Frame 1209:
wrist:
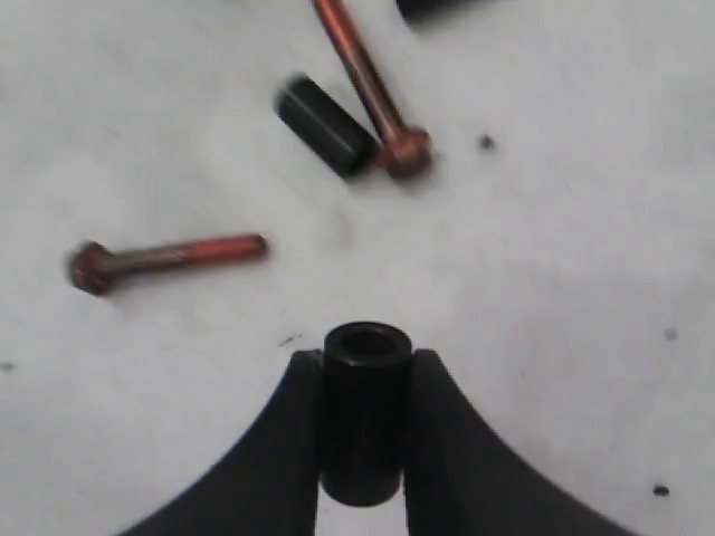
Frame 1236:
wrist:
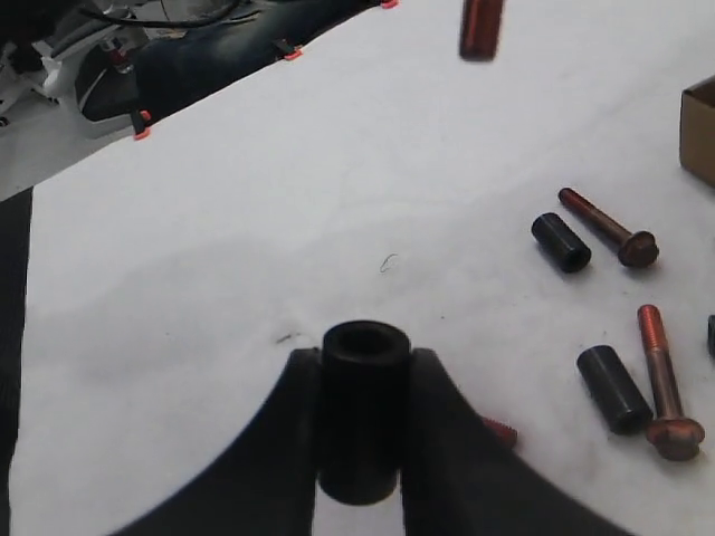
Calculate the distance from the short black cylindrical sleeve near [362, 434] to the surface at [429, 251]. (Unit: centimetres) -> Straight-line distance, the short black cylindrical sleeve near [362, 434] to the surface at [429, 251]: 24.6 centimetres.
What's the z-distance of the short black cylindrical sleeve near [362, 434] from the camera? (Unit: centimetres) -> Along the camera's viewing axis, the short black cylindrical sleeve near [362, 434] is 10.3 centimetres out.
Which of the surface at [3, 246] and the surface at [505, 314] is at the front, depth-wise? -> In the comparison between the surface at [3, 246] and the surface at [505, 314], the closer to the camera is the surface at [505, 314].
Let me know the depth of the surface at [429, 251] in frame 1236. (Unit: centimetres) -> Measured from the camera, the surface at [429, 251] in frame 1236 is 34.3 centimetres away.
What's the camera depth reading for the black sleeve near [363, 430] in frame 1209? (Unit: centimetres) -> The estimated depth of the black sleeve near [363, 430] in frame 1209 from the camera is 10.1 centimetres.
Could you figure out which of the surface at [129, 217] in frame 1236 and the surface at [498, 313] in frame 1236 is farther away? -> Between the surface at [129, 217] in frame 1236 and the surface at [498, 313] in frame 1236, the more distant from the lens is the surface at [129, 217] in frame 1236.
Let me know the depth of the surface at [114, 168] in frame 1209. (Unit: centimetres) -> From the look of it, the surface at [114, 168] in frame 1209 is 22.3 centimetres from the camera.
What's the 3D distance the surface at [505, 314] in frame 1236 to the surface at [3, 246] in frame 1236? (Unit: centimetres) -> A string stretched from the surface at [505, 314] in frame 1236 to the surface at [3, 246] in frame 1236 would measure 46.7 centimetres.
